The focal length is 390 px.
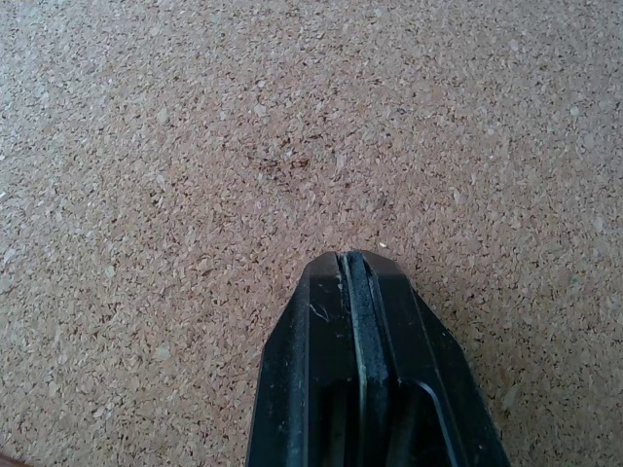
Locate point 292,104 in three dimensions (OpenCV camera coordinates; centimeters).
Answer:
(-0.6, -4.2, 12.4)

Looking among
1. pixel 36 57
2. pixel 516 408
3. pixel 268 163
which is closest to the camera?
pixel 516 408

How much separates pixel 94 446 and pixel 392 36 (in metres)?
0.150

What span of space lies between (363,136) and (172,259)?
0.067 m

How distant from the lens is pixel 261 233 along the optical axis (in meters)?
0.111

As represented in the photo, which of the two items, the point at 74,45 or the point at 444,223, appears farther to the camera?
the point at 74,45

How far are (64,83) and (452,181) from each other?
0.449 feet

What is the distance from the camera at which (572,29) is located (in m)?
0.124

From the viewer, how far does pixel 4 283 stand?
0.366 ft

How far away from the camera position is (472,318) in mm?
99

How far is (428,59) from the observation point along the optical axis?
0.124 metres

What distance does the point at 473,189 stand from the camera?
109mm

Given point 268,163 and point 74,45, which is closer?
point 268,163

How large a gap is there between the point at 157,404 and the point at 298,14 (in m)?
0.134

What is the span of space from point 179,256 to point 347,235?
0.048 meters

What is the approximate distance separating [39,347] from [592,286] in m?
0.149

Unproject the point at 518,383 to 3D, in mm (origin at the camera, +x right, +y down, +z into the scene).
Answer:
(50, 36, 93)

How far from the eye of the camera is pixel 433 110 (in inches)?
4.65

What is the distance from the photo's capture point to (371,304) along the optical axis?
76 millimetres

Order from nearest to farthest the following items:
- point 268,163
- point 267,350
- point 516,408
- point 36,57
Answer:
point 267,350, point 516,408, point 268,163, point 36,57

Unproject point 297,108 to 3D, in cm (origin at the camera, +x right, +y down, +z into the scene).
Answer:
(-0.5, -4.1, 12.4)

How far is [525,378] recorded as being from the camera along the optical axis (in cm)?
9.3
